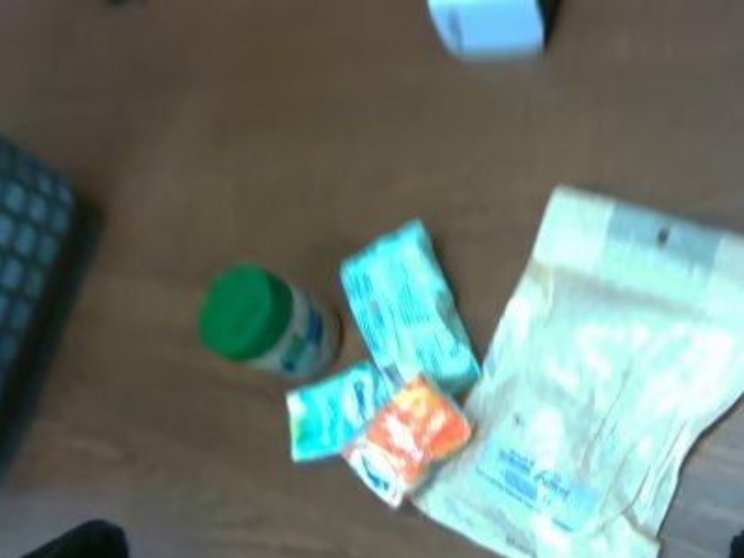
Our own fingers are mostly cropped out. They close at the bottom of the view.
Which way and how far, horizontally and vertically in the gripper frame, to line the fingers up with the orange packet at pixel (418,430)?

Left: 0.015 m, down: 0.134 m.

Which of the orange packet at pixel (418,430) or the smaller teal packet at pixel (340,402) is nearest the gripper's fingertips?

The orange packet.

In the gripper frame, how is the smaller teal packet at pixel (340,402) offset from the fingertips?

Left: 0.071 m, down: 0.147 m, forward: 0.291 m.

